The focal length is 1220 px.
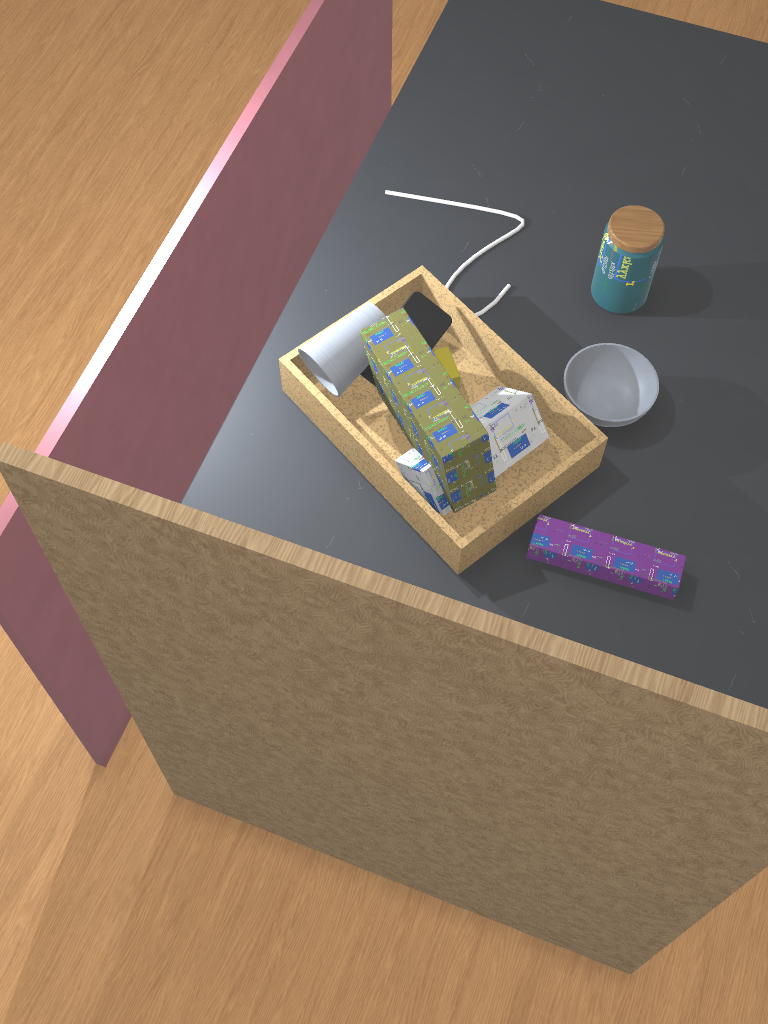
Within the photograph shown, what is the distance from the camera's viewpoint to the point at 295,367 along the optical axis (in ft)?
5.468

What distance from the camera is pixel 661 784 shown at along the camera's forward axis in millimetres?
1213

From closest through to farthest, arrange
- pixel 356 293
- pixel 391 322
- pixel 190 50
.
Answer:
pixel 391 322 → pixel 356 293 → pixel 190 50

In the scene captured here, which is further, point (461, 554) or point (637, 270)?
point (637, 270)

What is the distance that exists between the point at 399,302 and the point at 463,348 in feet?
0.375

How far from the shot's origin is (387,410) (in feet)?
5.642

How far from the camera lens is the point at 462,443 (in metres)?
1.452

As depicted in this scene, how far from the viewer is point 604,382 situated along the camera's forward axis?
5.714 feet

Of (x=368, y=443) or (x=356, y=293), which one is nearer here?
(x=368, y=443)

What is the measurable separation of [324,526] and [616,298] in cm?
55.1

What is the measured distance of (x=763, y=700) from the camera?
4.983ft

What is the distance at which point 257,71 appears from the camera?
9.897ft

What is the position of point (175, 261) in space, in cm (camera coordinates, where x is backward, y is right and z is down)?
(-173.9, -29.8, -35.8)

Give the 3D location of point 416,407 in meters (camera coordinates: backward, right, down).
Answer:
(-1.483, 0.040, -0.127)

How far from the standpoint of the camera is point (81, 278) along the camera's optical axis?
8.867 ft

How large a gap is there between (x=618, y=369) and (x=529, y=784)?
65.2 cm

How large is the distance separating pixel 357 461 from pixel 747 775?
728mm
